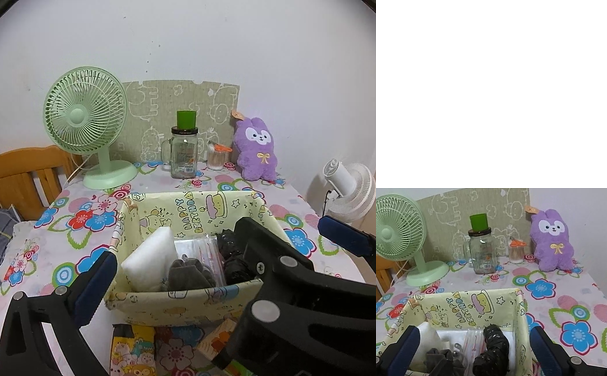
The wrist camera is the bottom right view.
The purple plush rabbit @ 552,240 and the grey cloth @ 437,355 are 43.3 centimetres apart.
Depth comparison of the purple plush rabbit @ 552,240 and the grey cloth @ 437,355: the farther is the purple plush rabbit.
In this image, the depth of the point at 457,292 is roughly 25.4 centimetres.
The camera sees the point at 470,262 at a depth of 60.1 centimetres.
The distance between the lens and the point at 533,224 is 49.0 centimetres.
The point at 554,375 appears at a camera distance of 7.3 centimetres.
